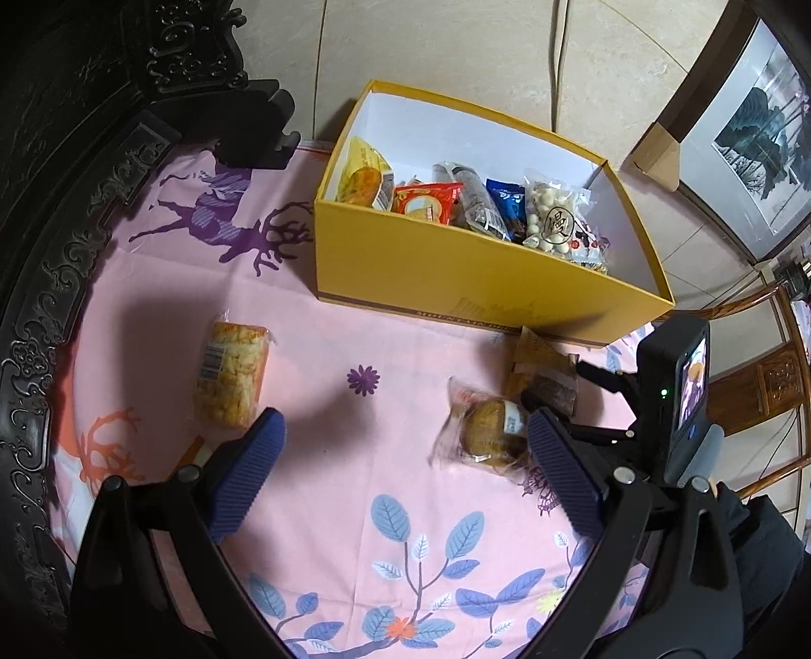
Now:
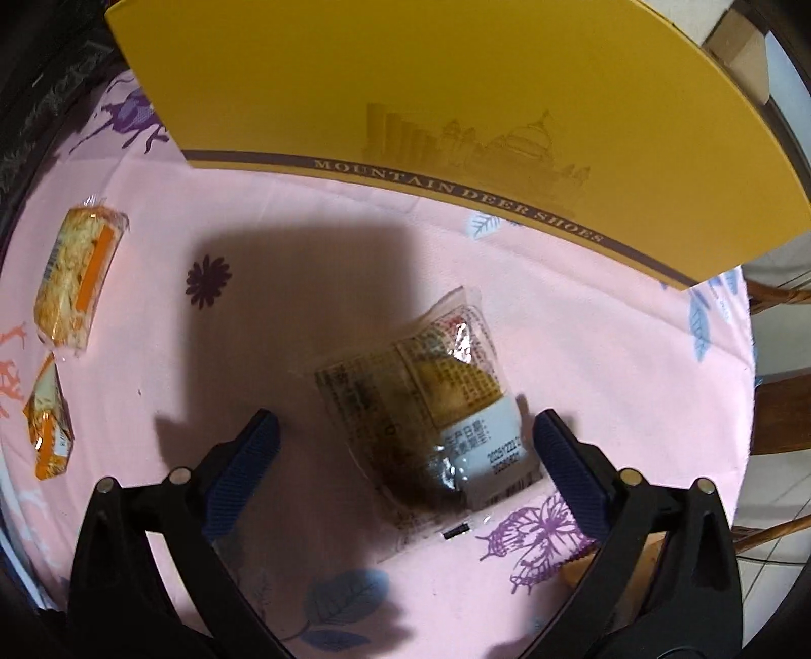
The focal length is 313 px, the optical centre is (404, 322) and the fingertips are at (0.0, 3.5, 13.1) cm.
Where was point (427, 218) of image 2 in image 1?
[471, 338]
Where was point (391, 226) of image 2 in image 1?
[456, 344]
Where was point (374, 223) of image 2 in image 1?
[449, 343]
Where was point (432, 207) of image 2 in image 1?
[472, 332]
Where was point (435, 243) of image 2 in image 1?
[477, 350]
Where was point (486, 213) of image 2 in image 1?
[497, 331]
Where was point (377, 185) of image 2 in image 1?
[445, 322]
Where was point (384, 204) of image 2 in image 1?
[450, 333]
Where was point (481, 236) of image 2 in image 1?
[496, 343]
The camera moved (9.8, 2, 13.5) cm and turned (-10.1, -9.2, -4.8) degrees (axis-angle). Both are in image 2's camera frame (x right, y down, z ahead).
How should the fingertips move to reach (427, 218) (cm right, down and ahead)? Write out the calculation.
Match in image 1: (471, 338)
Lens distortion: small
With the camera's turn undone = (471, 338) rotated by (10.1, 9.2, 4.8) degrees = (527, 290)
Parallax in x = 527 - 427 = 100 px
Pixels from centre = 527 - 404 = 123 px
Depth = (focal length · move right - pixels from centre · move ahead) / parallax = (313 · 9.8 - 123 · 13.5) / 100 = (3067.4 - 1660.5) / 100 = 1406.9 / 100 = 14.1 cm
Right of the camera ≈ 1.0 cm
Down from the camera ≈ -4.9 cm
From the fingertips = (right, down, depth) - fingertips = (1.0, -4.9, 14.1) - (0.0, 3.5, 13.1) = (1.0, -8.4, 1.0) cm
Would the fingertips close on that exact spot? no
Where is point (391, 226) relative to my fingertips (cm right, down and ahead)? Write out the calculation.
Match in image 1: (456, 344)
Lens distortion: small
With the camera's turn undone = (456, 344) rotated by (10.1, 9.2, 4.8) degrees = (510, 295)
Parallax in x = 510 - 391 = 119 px
Pixels from centre = 510 - 404 = 106 px
Depth = (focal length · move right - pixels from centre · move ahead) / parallax = (313 · 9.8 - 106 · 13.5) / 119 = (3067.4 - 1431) / 119 = 1636.4 / 119 = 13.8 cm
Right of the camera ≈ -0.6 cm
Down from the camera ≈ -4.4 cm
From the fingertips = (right, down, depth) - fingertips = (-0.6, -4.4, 13.8) - (0.0, 3.5, 13.1) = (-0.6, -7.9, 0.7) cm
Would the fingertips close on that exact spot? no
